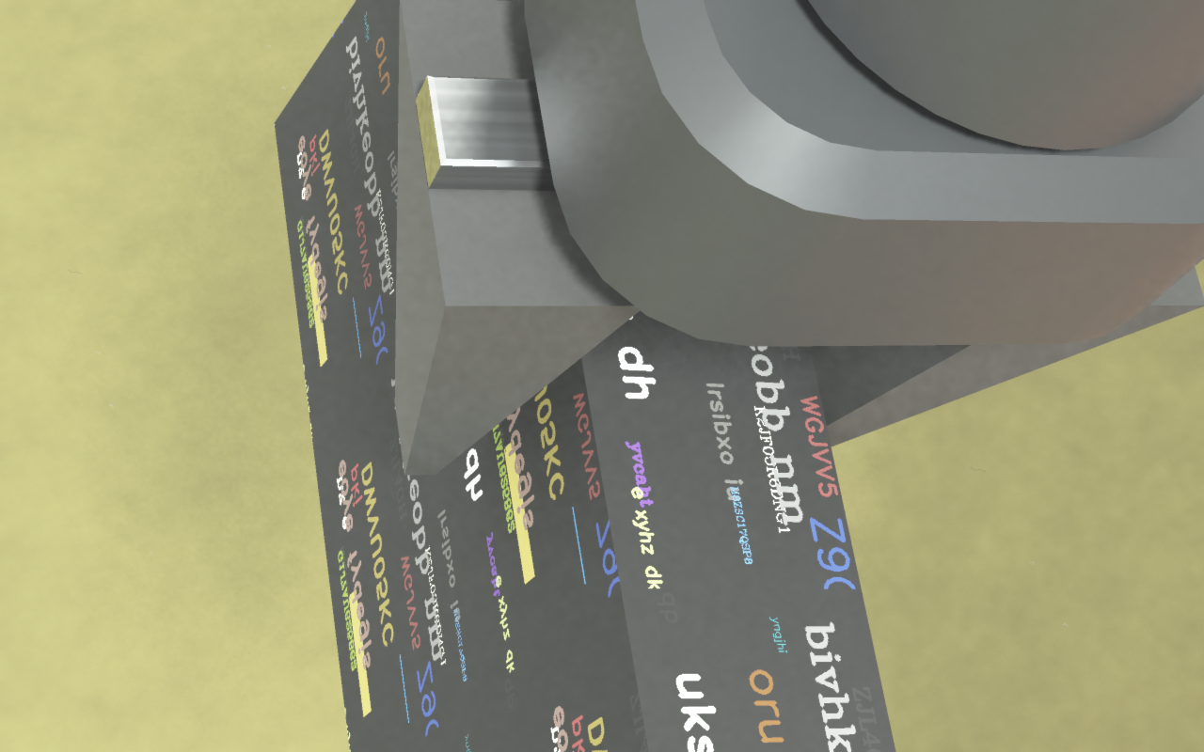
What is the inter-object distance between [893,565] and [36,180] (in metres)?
0.75

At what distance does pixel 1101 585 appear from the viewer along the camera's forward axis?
63.08 inches

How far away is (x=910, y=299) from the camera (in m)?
0.24

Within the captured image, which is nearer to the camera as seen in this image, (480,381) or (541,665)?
(480,381)

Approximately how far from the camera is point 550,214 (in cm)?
25.3

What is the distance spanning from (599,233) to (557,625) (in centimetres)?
8.9

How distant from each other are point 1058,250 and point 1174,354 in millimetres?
1549

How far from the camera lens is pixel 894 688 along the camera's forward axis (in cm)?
155.0

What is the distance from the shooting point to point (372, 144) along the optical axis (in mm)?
375

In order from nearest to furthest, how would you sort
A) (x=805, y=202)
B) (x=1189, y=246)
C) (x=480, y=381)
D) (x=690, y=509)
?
(x=805, y=202), (x=1189, y=246), (x=480, y=381), (x=690, y=509)

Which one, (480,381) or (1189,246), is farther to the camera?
(480,381)

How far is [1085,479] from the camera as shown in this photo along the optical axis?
1660 millimetres

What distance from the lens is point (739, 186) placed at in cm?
21.6

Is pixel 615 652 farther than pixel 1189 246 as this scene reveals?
Yes

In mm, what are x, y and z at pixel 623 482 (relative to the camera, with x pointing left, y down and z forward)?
(-3, 14, 302)

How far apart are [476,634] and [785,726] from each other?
0.05 meters

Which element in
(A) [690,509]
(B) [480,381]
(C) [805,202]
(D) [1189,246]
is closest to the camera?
(C) [805,202]

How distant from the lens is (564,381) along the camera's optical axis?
311 millimetres

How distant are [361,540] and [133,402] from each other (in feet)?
4.50

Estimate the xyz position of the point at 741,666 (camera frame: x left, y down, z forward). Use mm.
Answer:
(-18, 37, 298)

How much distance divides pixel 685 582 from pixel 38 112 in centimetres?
168.7

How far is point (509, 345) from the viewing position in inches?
10.32

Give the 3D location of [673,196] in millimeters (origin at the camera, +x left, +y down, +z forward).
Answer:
(-7, -17, 223)
